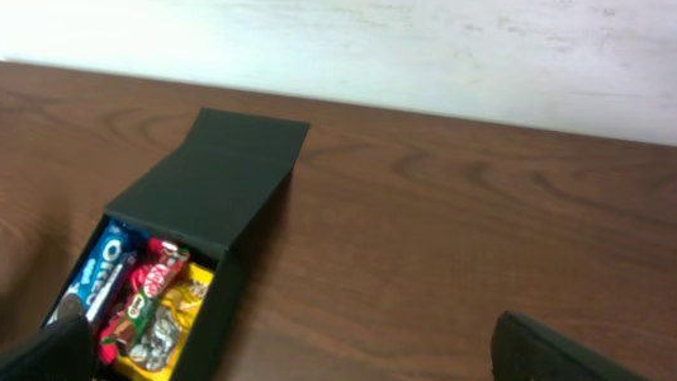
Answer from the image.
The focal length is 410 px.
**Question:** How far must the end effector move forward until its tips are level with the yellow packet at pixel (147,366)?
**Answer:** 26.8 centimeters

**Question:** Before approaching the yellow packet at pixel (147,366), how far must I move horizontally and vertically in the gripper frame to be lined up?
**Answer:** 15.9 centimeters to the left / 30.0 centimeters down

